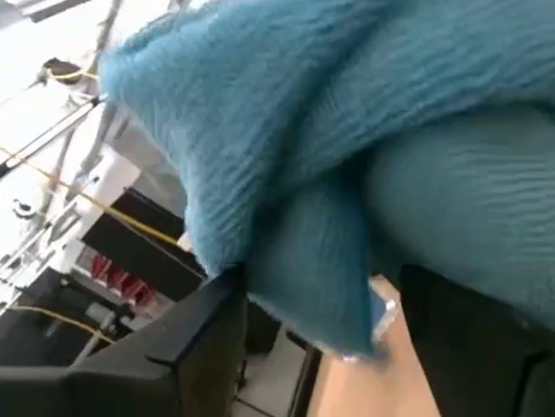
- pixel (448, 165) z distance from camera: 0.077 m
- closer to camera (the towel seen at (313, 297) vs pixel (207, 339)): pixel (207, 339)
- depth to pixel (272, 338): 2.810 m
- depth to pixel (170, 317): 0.071 m
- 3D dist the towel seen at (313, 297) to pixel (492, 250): 0.043 m
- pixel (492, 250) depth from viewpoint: 0.074 m
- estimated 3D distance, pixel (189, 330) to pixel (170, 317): 0.006 m
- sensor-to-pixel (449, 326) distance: 0.083 m
